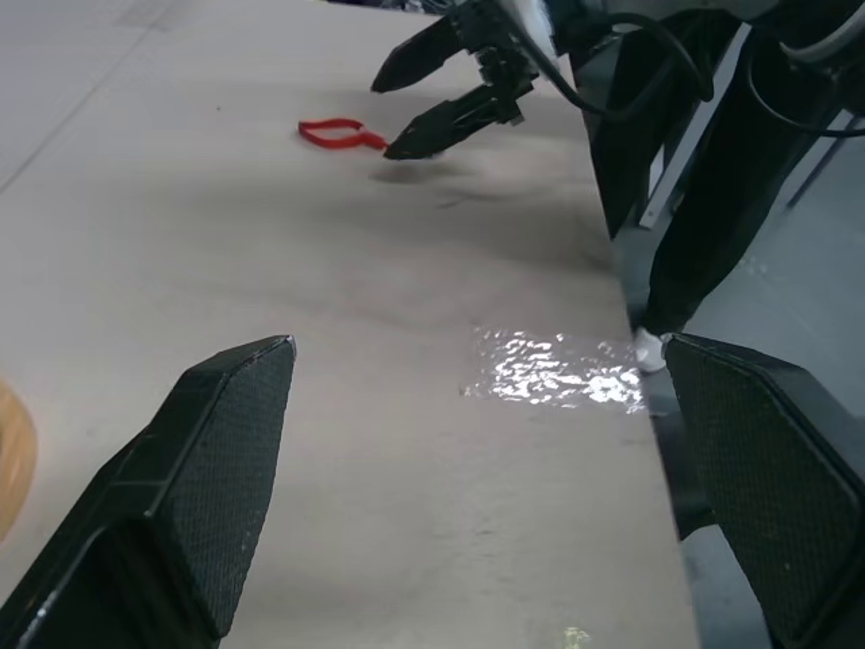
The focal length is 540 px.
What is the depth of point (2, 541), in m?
0.204
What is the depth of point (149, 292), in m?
0.284
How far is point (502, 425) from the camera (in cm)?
24.9
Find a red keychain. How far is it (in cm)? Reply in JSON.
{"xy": [365, 138], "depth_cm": 38.5}
